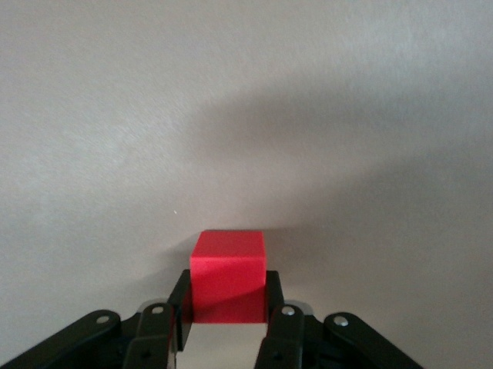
[INFO] estimated width of the red cube (meters): 0.035
